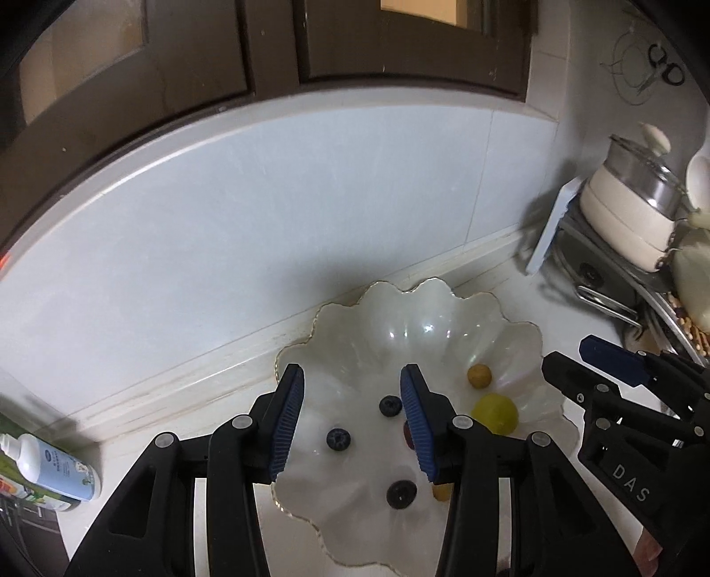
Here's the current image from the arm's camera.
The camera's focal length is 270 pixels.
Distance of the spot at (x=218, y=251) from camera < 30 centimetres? Yes.
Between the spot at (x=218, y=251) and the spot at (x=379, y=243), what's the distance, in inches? Around 6 inches.
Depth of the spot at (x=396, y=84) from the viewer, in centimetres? It's about 20 centimetres away.
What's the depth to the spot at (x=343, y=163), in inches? Depth: 7 inches.
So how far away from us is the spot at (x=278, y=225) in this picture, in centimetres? The camera is 19 centimetres from the spot at (x=278, y=225).
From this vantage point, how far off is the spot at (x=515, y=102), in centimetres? The depth is 26 centimetres.
